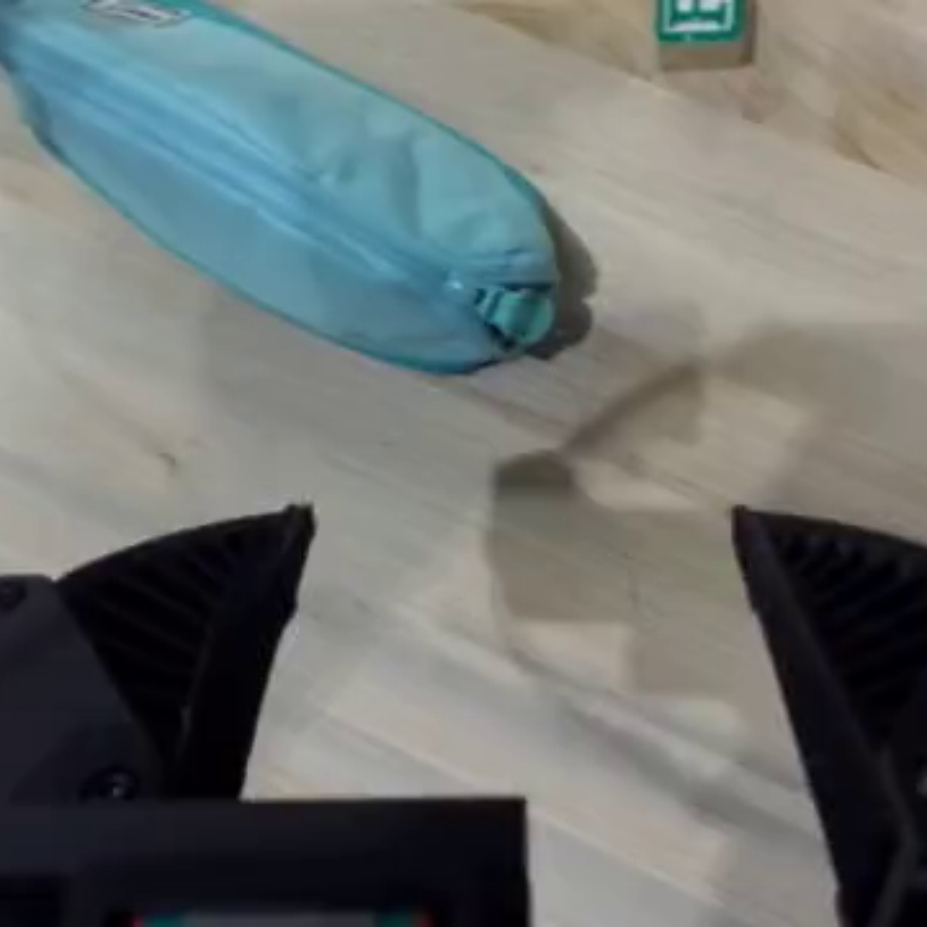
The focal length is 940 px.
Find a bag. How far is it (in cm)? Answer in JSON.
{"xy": [276, 181], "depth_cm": 28.6}
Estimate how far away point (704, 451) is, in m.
0.359
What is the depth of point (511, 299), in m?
0.298
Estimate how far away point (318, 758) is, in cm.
39.9
